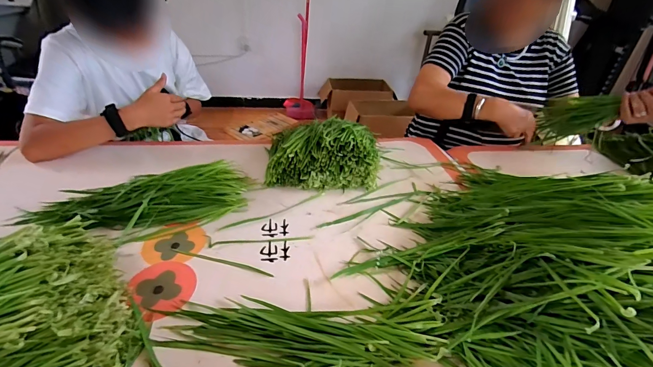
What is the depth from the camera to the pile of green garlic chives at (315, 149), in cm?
75.3
